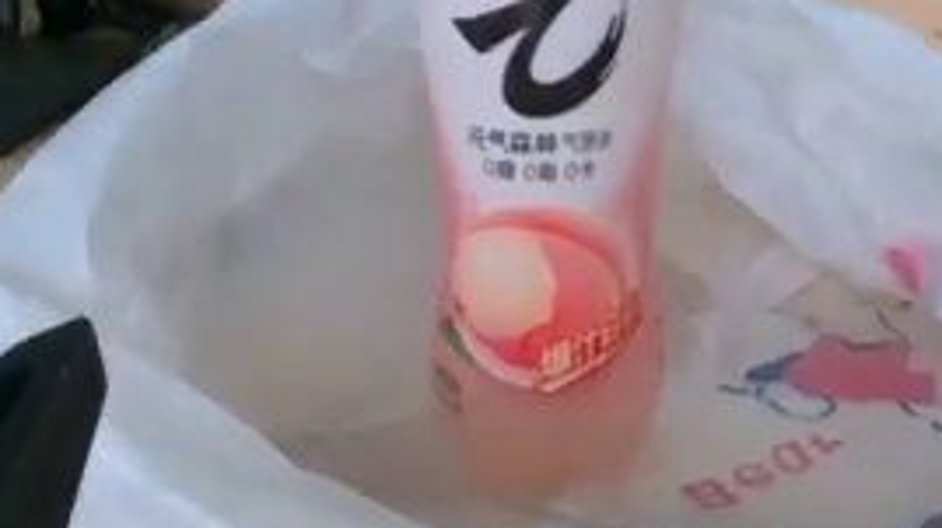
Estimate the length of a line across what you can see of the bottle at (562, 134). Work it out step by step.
Actual size ≈ 5.6 cm
Edges: (435, 134), (663, 134)
Size in the image = 663 - 435 = 228 px
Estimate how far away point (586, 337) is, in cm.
30.1
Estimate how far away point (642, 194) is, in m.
0.291
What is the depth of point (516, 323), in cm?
30.0
